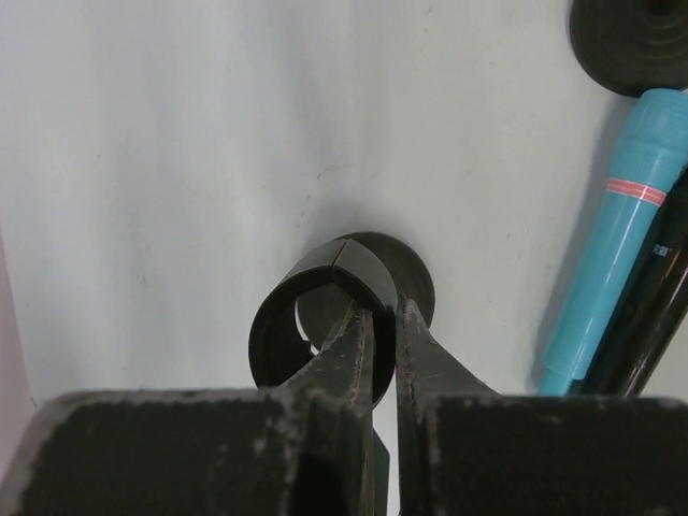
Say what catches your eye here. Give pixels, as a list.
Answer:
- ring clip (301, 323)

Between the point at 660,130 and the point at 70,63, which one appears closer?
the point at 660,130

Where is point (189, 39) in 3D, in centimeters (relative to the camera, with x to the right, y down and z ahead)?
(-13.7, -19.6, 42.7)

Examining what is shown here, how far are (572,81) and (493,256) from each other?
14.0 centimetres

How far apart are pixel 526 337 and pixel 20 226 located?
51.2 centimetres

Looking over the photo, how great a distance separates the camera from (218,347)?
0.441m

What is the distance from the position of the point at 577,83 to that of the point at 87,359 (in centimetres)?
51.8

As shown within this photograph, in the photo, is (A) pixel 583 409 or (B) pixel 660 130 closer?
(A) pixel 583 409

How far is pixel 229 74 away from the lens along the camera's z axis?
0.416m

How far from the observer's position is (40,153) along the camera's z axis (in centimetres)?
49.6

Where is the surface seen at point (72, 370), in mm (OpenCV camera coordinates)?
(-279, 116, 503)

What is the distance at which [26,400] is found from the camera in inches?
20.86

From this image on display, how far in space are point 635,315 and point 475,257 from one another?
11.9cm

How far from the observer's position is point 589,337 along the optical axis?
30.4 centimetres

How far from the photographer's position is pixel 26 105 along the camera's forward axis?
49.7 cm

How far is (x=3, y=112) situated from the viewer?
50.8 cm

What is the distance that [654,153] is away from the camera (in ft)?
0.890

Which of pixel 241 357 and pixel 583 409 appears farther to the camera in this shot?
pixel 241 357
